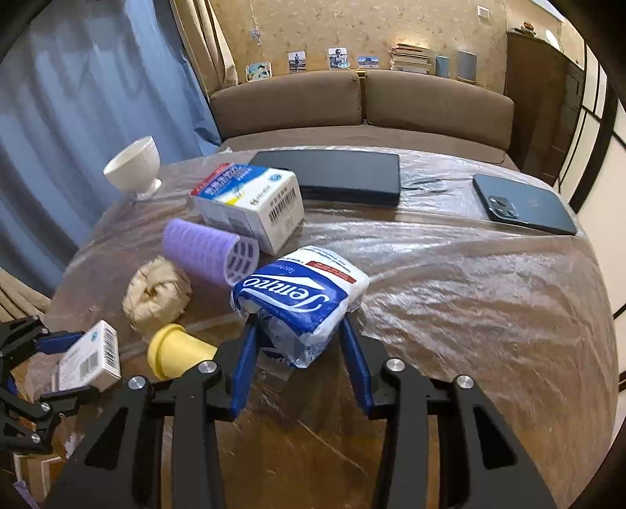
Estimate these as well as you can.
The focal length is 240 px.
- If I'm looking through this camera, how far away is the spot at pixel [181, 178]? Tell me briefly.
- The depth of the spot at pixel [181, 178] is 11.5 in.
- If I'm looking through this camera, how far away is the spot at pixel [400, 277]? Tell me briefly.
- The depth of the spot at pixel [400, 277] is 5.9 in.
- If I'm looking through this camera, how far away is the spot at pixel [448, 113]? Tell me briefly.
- The depth of the spot at pixel [448, 113] is 36.9 in.
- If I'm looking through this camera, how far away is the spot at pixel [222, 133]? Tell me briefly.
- The depth of the spot at pixel [222, 133] is 54.8 in.
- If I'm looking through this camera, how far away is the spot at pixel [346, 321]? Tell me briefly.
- The depth of the spot at pixel [346, 321] is 4.2 in.
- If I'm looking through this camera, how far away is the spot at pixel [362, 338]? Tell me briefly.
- The depth of the spot at pixel [362, 338] is 3.7 in.
